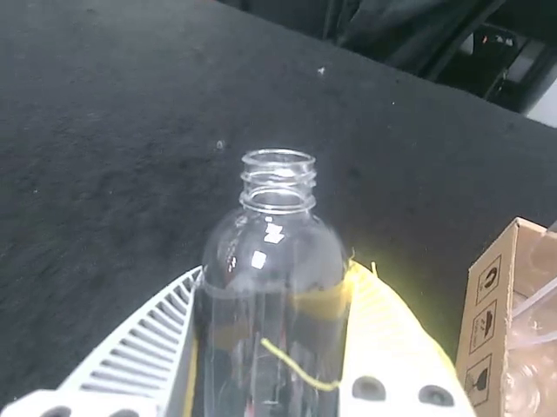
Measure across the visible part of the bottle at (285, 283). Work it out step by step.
Actual size ≈ 3.9 cm
Edges: (199, 283), (342, 283)
Size in pixels = 342 − 199 = 143 px
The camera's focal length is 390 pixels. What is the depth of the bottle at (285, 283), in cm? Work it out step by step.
Depth = focal length × actual size / size in pixels = 390 × 3.9 / 143 = 10.6 cm
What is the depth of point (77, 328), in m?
0.197
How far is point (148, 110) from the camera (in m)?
0.311
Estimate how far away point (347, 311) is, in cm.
10.7
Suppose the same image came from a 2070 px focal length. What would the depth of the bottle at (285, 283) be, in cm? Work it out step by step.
Depth = focal length × actual size / size in pixels = 2070 × 3.9 / 143 = 56.5 cm
